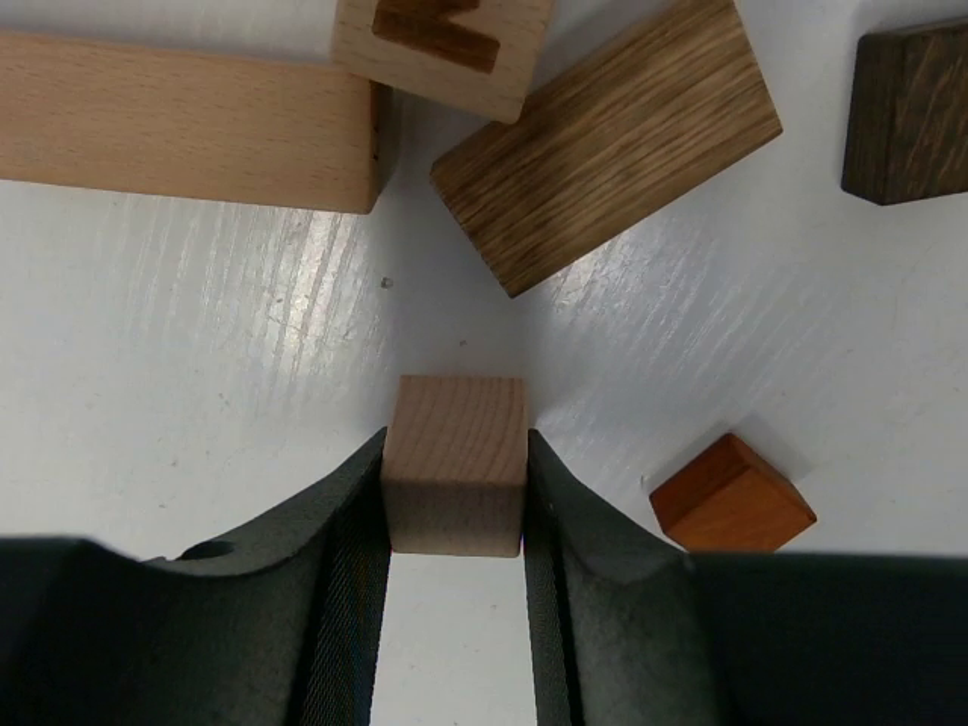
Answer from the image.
Query: Approaching the dark brown cube at 909,106 to sweep it over to the brown oblong block at 456,452: come at it from the left or right, in camera terms?
Result: right
Query: Which side should I shove the pale tan board at 96,114 from, right or left, so it slides out of the frame across the more distant side edge?
Result: left
Query: If a robot told to pick up whichever of the dark brown cube at 909,106 or the brown oblong block at 456,452 is on the right grabbed the wrong one, which did it grab?
Result: the brown oblong block
Query: Would turning the camera right reduce the error in centring the pale tan board at 96,114?
Result: no
